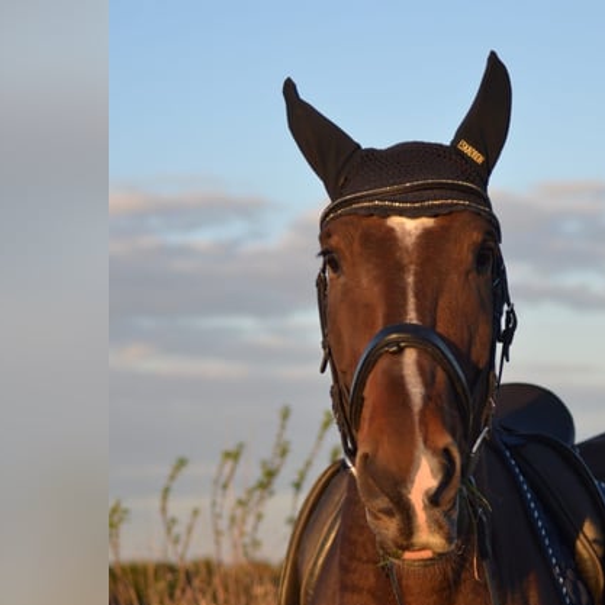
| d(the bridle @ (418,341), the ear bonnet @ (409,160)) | 0.3 m |
